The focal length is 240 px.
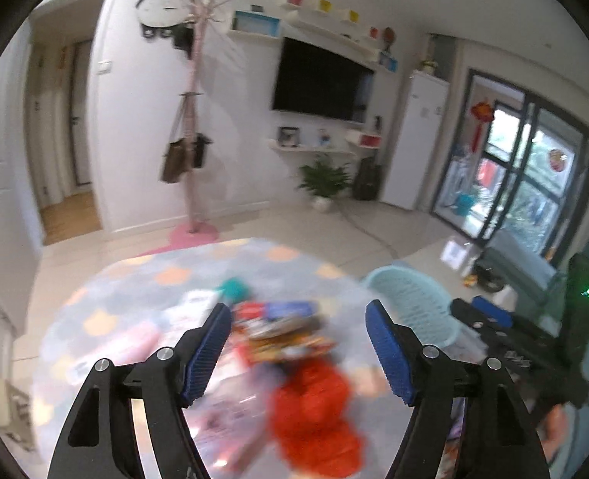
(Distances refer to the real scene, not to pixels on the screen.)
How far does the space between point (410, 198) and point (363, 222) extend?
3.014 ft

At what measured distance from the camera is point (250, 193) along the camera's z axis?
198.0 centimetres

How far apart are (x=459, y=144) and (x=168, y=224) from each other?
14.014 ft

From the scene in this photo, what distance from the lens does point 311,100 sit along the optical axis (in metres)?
1.719

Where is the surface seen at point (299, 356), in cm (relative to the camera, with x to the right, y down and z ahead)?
(0.4, 11.1, 20.8)

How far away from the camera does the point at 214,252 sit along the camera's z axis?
0.402 m

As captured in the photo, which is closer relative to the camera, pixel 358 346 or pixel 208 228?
pixel 358 346

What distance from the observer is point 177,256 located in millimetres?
378

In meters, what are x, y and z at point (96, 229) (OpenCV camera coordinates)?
(-1.693, -0.101, 1.495)

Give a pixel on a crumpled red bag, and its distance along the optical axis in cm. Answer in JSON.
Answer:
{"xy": [315, 414], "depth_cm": 17.3}

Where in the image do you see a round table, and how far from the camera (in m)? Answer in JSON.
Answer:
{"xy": [119, 299], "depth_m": 0.277}

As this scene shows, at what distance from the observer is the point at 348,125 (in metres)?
2.145

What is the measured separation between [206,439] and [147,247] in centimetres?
164.0

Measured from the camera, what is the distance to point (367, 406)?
8.62 inches

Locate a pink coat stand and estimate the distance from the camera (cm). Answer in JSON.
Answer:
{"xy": [192, 145], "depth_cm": 125.5}

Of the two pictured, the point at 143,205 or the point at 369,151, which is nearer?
the point at 143,205

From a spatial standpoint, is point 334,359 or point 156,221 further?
point 156,221

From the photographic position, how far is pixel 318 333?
0.988ft

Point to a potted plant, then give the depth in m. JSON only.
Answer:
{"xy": [324, 182], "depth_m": 2.035}

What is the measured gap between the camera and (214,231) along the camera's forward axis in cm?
170.3

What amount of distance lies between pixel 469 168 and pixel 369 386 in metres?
4.540
